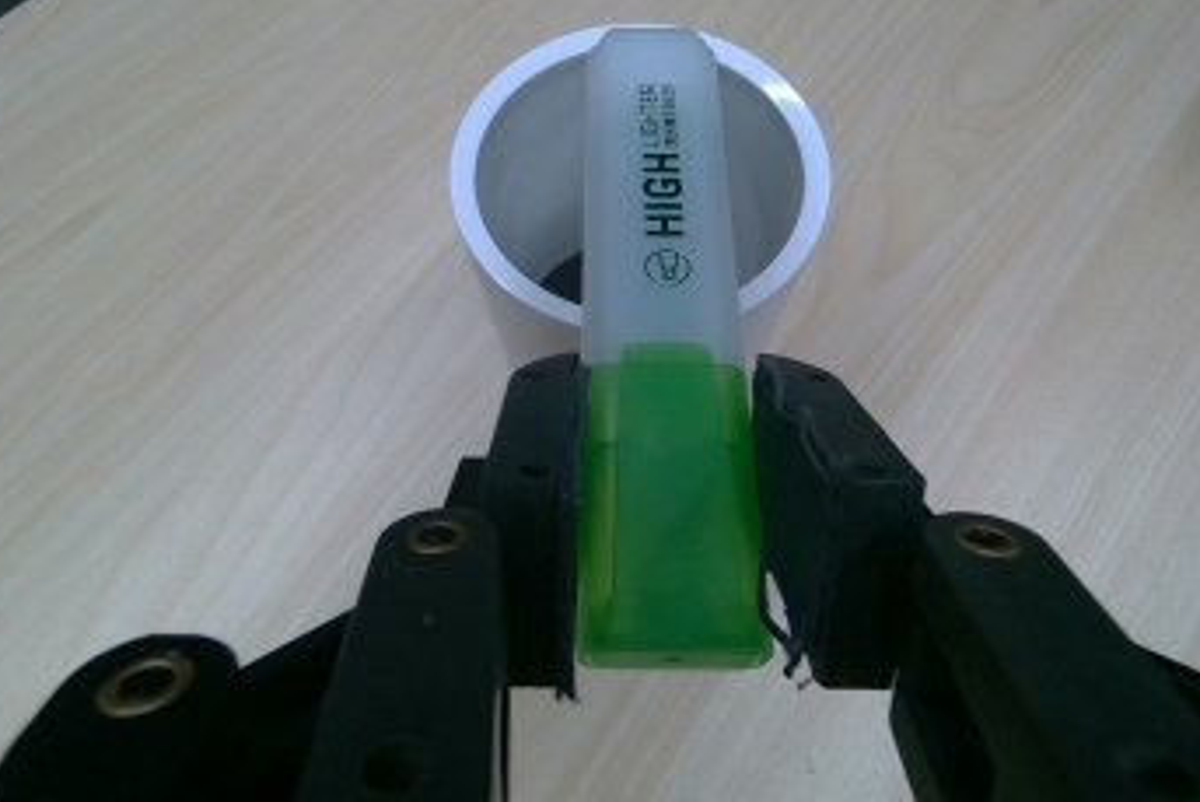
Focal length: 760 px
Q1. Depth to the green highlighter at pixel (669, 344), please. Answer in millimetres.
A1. 93 millimeters

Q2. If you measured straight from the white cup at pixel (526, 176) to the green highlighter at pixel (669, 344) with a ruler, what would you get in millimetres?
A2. 125 millimeters

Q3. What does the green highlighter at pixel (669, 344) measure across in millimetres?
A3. 19 millimeters

